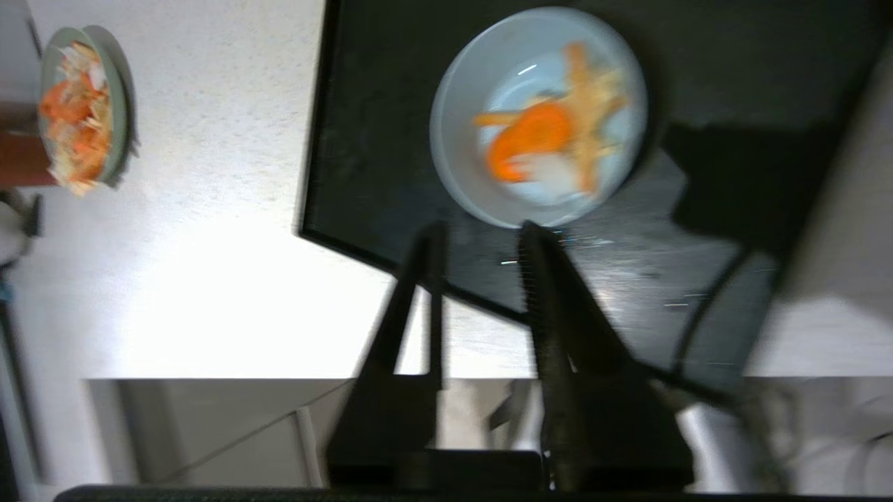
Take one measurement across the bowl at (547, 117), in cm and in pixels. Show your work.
Actual span ≈ 13.9 cm
Edge pixels: (430, 117), (647, 117)
Span in the image = 647 − 430 = 217 px
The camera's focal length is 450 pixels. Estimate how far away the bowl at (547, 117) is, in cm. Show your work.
Depth = focal length × actual span / span in the image = 450 × 13.9 / 217 = 28.8 cm
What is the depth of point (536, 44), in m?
0.27
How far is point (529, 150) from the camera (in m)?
0.29
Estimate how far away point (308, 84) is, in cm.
42.4
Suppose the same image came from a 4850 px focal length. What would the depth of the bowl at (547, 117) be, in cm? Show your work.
Depth = focal length × actual span / span in the image = 4850 × 13.9 / 217 = 310.7 cm
